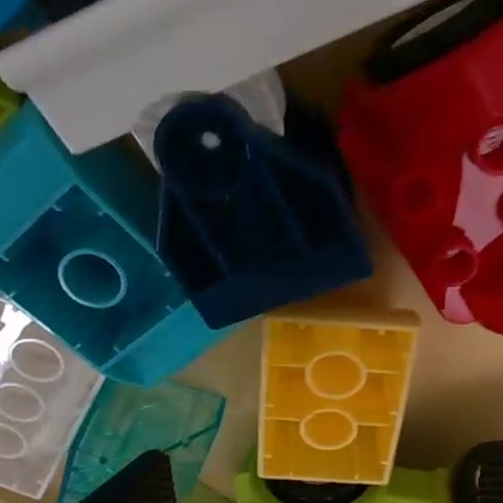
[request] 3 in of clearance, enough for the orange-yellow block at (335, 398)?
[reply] Yes
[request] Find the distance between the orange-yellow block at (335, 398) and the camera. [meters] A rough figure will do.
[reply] About 0.12 m
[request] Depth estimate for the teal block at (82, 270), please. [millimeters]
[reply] About 102 mm
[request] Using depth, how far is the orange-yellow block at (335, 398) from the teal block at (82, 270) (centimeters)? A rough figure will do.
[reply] About 6 cm
